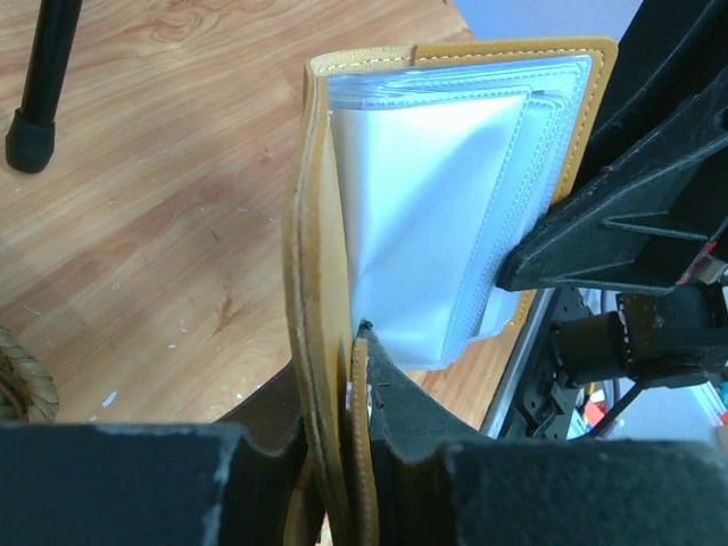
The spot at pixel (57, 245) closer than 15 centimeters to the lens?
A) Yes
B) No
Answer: B)
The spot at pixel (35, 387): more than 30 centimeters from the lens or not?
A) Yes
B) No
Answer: B)
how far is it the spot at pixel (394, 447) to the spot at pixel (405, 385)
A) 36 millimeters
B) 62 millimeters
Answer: A)
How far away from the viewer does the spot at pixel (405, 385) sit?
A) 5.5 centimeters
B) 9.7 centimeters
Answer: B)
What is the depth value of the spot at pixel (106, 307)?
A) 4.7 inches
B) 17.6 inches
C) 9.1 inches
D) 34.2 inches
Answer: C)
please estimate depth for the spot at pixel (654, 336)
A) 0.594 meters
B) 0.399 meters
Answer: B)
